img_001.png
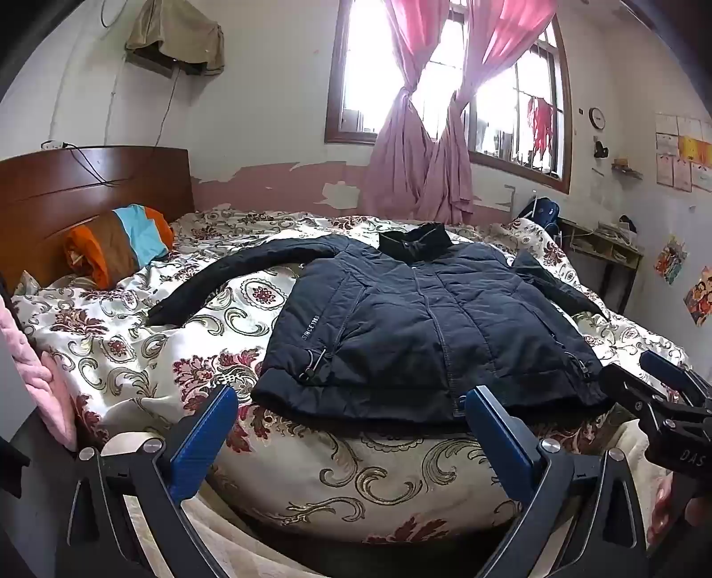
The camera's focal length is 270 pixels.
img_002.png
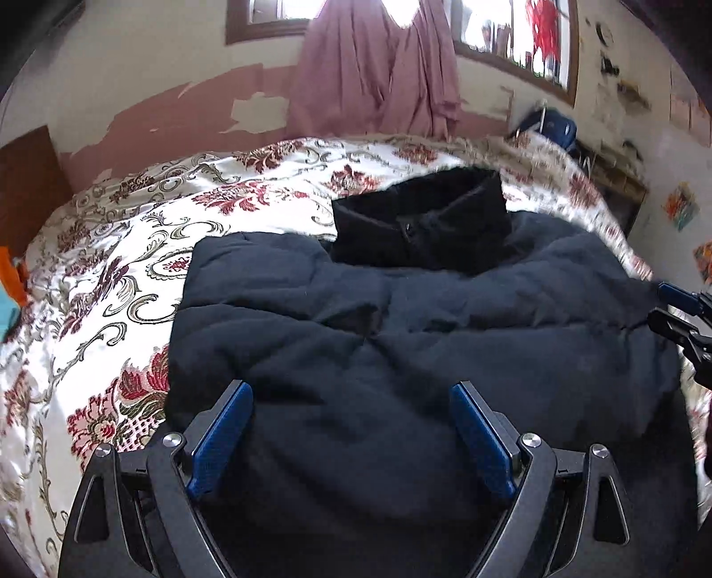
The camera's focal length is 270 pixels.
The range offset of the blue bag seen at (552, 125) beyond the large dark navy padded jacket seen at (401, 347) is 643mm.
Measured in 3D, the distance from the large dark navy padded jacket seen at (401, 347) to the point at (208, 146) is 1108mm.
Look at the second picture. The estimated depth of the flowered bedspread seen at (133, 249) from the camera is 288mm.
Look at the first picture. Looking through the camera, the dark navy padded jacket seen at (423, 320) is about 361mm away.
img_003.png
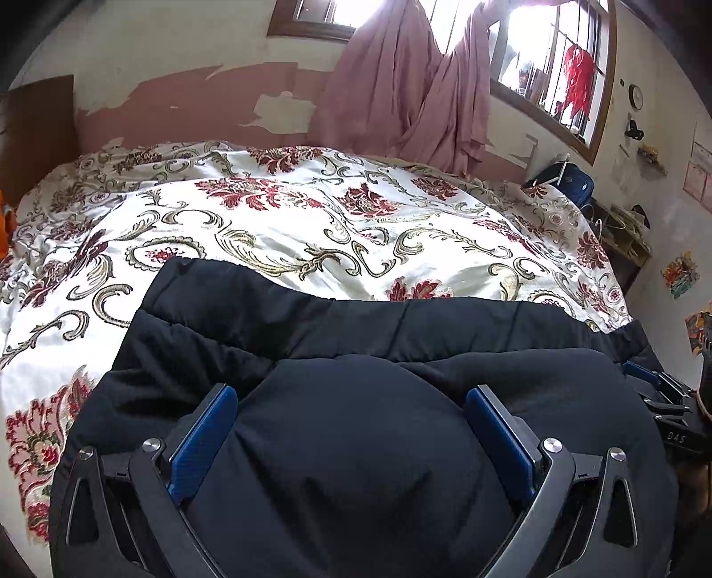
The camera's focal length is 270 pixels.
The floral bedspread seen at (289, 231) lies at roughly 306mm from the camera.
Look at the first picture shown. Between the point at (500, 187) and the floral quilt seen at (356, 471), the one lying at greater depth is the point at (500, 187).
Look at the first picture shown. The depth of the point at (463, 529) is 238mm.
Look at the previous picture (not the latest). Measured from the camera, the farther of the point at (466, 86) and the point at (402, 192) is the point at (466, 86).
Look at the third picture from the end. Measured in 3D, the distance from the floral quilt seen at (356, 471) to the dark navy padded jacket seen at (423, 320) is 209mm.
